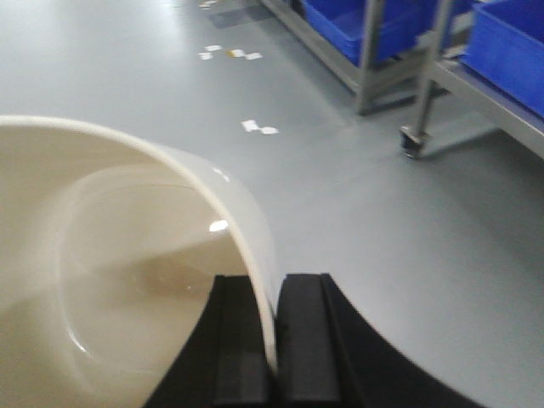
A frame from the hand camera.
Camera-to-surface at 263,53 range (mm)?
The surface at 263,53 sits about 2017 mm away.

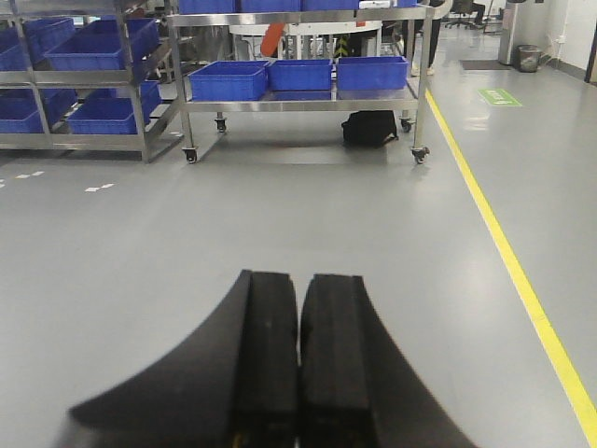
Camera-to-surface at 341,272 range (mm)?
The surface at 341,272 sits about 1743 mm away.

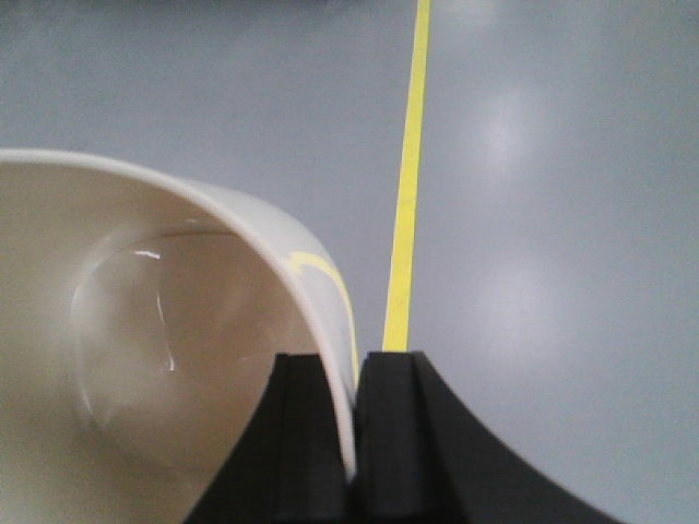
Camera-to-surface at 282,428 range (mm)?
The surface at 282,428 sits about 93 mm away.

